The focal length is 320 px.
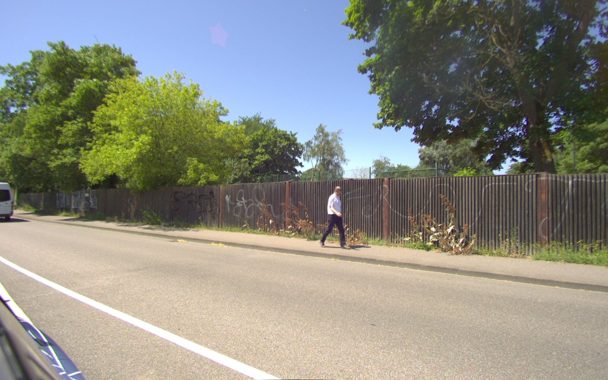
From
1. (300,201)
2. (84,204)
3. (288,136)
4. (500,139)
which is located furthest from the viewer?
(288,136)

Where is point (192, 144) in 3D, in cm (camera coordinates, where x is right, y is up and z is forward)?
(-553, 226, 1639)

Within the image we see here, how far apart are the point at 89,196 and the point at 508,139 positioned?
92.0 ft

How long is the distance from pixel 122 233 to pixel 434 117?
16532mm

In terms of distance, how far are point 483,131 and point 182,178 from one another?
15.3m

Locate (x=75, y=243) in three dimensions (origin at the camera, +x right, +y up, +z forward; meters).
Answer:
(-8.09, -1.90, 11.41)

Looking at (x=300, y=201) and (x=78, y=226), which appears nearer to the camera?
(x=300, y=201)

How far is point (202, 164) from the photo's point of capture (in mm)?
15378

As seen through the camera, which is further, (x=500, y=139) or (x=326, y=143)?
(x=326, y=143)

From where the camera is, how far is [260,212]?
13.3 meters

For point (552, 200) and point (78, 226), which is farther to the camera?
point (78, 226)

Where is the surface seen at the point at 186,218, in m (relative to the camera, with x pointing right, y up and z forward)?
(-5.82, -1.46, 16.29)

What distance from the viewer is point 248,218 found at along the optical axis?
1369cm

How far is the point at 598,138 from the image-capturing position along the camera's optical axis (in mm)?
11627

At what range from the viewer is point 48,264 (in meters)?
7.25

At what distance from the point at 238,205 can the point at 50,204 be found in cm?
2636

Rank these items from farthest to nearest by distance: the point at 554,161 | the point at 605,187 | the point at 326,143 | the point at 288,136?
1. the point at 326,143
2. the point at 288,136
3. the point at 554,161
4. the point at 605,187

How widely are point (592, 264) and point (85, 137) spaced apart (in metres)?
26.1

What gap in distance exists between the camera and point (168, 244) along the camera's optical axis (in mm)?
11334

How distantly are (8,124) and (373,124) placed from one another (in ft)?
107

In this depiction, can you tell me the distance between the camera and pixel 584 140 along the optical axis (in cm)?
1183

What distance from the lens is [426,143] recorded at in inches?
676

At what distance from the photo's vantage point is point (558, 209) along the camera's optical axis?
758cm
